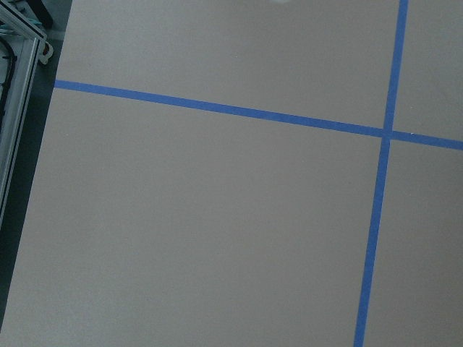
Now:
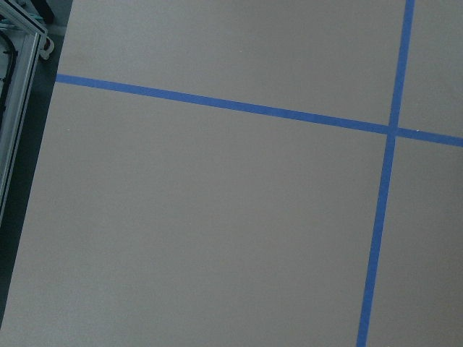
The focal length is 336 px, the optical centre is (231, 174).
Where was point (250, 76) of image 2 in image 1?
[247, 81]
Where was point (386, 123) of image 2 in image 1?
[381, 127]
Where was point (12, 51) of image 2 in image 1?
[11, 56]
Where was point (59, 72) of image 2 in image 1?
[58, 78]
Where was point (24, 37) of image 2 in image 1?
[23, 42]
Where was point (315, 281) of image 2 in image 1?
[311, 283]
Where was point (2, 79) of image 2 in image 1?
[1, 84]
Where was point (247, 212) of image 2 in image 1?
[245, 214]
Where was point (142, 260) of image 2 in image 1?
[140, 263]
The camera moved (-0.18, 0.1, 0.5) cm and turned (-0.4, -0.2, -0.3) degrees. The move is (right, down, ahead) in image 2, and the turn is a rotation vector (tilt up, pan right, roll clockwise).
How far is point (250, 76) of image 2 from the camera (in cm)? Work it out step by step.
Match in image 1: (247, 81)
Lens distortion: small
Corrected for the turn = (247, 81) rotated by (0.4, 0.2, 0.3) degrees = (249, 79)
Disparity in y = 79 − 76 = 3 px, too small to triangulate
Depth ≈ 39.6 cm
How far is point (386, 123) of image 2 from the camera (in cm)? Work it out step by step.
Match in image 1: (381, 127)
Lens distortion: small
Corrected for the turn = (381, 127) rotated by (0.4, 0.2, 0.3) degrees = (383, 125)
Disparity in x = 383 − 386 = -3 px, too small to triangulate
Depth ≈ 38.0 cm
